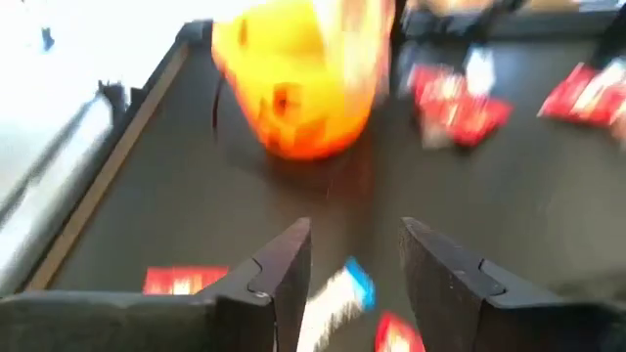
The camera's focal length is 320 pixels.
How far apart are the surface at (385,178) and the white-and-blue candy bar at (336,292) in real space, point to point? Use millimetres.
147 millimeters
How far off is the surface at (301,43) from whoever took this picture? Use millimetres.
394 millimeters
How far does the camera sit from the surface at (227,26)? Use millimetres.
345 millimeters
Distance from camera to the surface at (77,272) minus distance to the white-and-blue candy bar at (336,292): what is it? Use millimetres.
46 millimeters
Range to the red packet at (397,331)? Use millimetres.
255 millimeters
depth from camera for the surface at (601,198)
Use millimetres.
328 millimeters
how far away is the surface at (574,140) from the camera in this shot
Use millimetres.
377 millimeters
